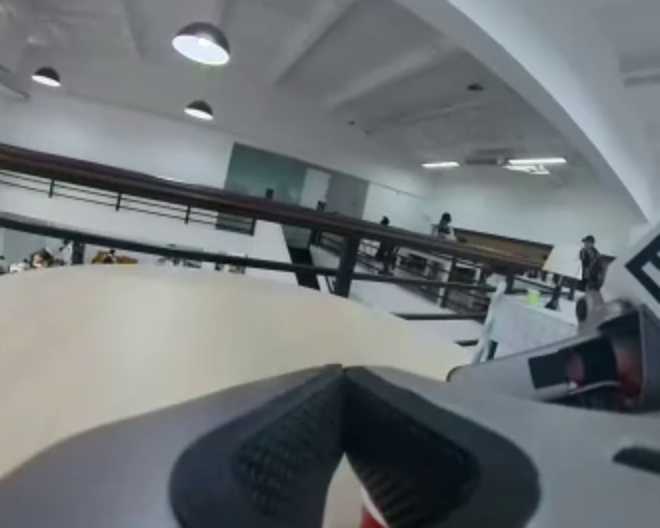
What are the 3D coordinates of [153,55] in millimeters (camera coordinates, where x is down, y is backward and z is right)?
(-4019, -4655, -3593)

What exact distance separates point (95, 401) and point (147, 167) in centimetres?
671.7

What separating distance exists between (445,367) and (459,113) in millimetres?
5809

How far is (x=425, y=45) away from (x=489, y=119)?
2220 mm

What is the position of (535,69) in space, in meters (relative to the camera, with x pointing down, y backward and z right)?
(-1.229, -1.450, 1.326)

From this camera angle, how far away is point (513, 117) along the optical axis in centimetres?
451.0

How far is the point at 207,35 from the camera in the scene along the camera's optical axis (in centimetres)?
190.3

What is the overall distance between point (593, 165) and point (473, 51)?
221.9 centimetres

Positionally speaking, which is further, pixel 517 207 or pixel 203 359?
pixel 517 207

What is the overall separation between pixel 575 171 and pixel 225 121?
7.525 m

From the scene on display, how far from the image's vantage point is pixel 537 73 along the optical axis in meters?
1.466

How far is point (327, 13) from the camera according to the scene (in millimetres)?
3189

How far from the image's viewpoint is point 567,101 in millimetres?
1696

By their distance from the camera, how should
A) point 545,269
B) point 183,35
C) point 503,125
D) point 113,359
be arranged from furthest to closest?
1. point 503,125
2. point 183,35
3. point 545,269
4. point 113,359

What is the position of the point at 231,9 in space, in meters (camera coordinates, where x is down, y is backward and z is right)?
(-3.645, -3.362, -1.503)

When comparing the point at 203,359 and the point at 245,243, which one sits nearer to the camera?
the point at 203,359

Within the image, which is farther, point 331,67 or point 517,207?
point 517,207

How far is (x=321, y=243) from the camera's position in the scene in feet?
24.011

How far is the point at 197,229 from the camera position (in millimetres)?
6389

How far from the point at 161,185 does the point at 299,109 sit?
251.44 inches

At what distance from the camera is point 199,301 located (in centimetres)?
62.5

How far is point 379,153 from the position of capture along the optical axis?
707.6 centimetres

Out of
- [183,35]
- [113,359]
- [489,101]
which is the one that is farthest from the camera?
[489,101]
